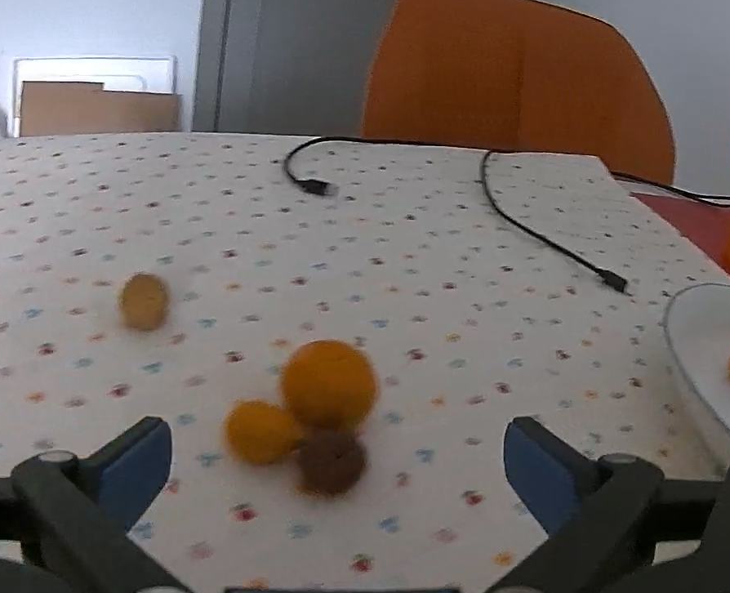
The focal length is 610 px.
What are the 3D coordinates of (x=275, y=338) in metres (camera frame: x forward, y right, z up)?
(0.287, -0.042, -0.020)

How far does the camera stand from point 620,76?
2.501ft

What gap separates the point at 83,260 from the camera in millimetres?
309

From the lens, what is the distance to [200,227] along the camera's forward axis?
1.186ft

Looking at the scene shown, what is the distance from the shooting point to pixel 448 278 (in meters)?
0.36

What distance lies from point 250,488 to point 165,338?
9.4 centimetres

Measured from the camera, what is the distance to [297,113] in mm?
1662

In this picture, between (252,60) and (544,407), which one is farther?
(252,60)

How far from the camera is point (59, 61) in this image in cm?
138.4

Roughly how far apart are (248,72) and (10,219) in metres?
1.35

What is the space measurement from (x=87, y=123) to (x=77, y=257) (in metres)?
1.33

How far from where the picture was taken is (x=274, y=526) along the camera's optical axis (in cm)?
20.0

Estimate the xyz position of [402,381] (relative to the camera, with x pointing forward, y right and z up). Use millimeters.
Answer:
(277, 17, -39)

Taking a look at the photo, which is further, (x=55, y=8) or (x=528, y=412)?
(x=55, y=8)

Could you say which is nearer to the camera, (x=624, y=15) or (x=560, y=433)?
(x=560, y=433)

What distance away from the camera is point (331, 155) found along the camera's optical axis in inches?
19.46

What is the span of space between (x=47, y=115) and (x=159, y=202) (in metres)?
1.31

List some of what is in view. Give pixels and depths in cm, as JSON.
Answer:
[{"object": "dark brown fruit", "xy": [331, 461], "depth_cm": 20.9}, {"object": "yellowish fruit", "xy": [144, 300], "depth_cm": 26.9}, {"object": "smaller orange fruit", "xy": [262, 431], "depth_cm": 21.6}]
